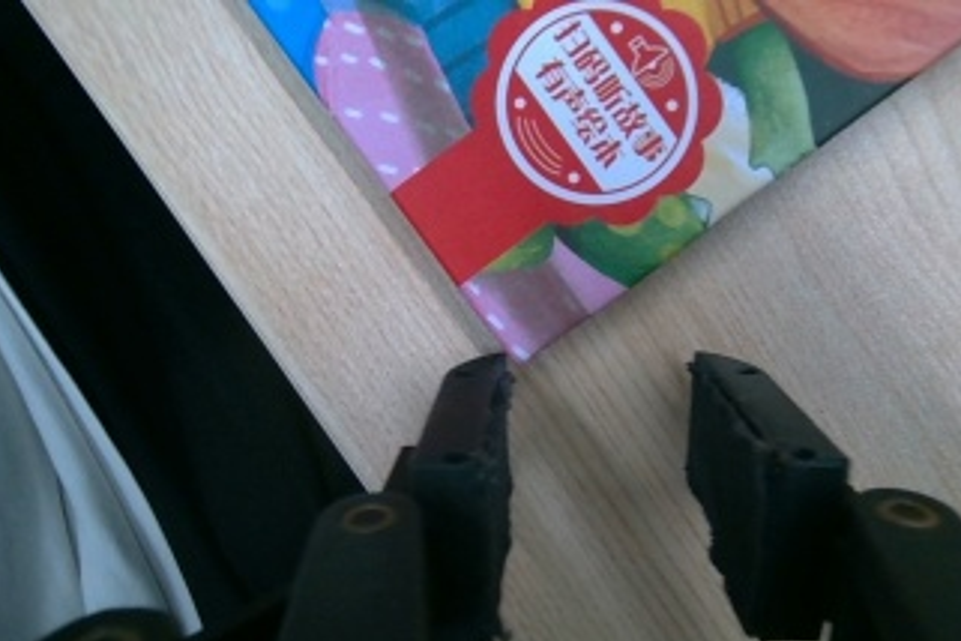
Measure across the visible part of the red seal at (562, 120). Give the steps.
Real size ≈ 4.6 cm
Edge pixels: (424, 169), (701, 72)
Apparent size = sqrt((701 - 424)^2 + (169 - 72)^2) = 293 px
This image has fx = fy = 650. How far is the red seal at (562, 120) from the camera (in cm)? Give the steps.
Depth = focal length * real size / apparent size = 650 * 4.6 / 293 = 10.2 cm
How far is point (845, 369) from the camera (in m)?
0.111
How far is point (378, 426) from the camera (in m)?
0.112
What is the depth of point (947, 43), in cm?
10.2
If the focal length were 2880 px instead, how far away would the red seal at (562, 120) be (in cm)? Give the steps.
Depth = focal length * real size / apparent size = 2880 * 4.6 / 293 = 45.2 cm
